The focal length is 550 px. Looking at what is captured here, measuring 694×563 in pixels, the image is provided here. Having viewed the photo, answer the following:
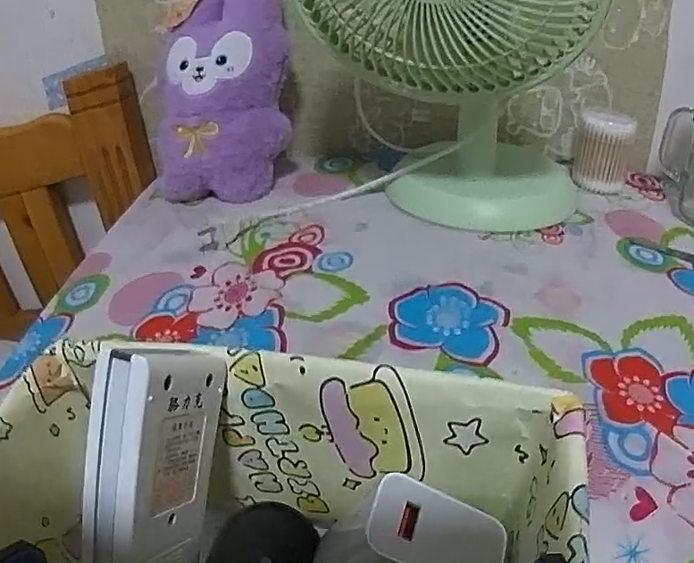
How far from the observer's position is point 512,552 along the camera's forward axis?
0.16 meters

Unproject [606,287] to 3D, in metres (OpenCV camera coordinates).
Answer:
(0.182, -0.003, 0.362)

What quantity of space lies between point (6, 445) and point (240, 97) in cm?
38.6

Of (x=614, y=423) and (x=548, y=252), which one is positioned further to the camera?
(x=548, y=252)

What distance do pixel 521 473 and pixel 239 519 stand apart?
101 mm

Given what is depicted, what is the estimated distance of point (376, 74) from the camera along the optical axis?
380 mm

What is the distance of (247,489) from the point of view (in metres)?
0.20

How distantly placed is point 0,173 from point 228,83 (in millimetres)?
355

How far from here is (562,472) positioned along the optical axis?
131 mm

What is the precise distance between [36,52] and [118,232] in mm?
293

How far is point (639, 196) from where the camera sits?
49.6 centimetres

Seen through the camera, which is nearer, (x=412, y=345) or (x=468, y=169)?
(x=412, y=345)

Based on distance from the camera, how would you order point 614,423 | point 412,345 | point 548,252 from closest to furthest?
1. point 614,423
2. point 412,345
3. point 548,252

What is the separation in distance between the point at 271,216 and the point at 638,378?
32.4cm

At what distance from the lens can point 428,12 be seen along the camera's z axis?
1.042 feet

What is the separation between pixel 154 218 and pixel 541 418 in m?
0.45

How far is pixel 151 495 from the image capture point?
143mm

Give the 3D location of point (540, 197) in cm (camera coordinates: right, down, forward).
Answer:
(16.0, -7.7, 44.5)

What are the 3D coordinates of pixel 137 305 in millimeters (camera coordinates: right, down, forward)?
(-155, 11, 391)

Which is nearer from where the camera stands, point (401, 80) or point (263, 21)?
point (401, 80)

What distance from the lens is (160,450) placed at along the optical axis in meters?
0.14

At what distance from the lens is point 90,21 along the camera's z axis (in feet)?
1.75

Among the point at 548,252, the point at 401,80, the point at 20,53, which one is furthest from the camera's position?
the point at 20,53
